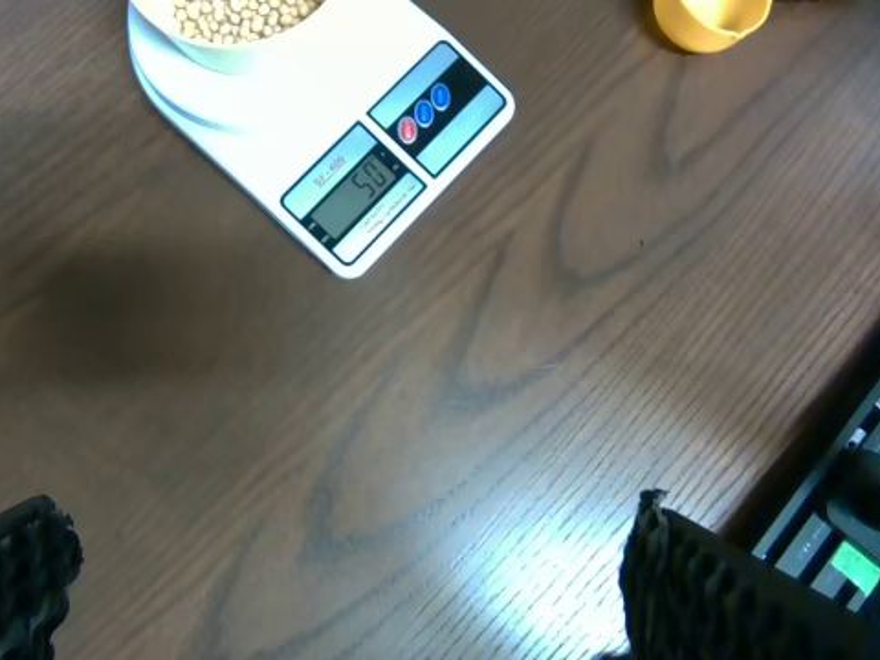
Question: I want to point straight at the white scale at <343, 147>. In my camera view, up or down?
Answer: up

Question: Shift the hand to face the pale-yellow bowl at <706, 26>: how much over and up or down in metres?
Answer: right: 0.210 m; up: 0.080 m

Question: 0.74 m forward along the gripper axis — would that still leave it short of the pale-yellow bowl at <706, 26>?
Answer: nope

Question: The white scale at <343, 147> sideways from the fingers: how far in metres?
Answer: left: 0.007 m

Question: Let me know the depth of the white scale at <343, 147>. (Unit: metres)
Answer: 0.342 m

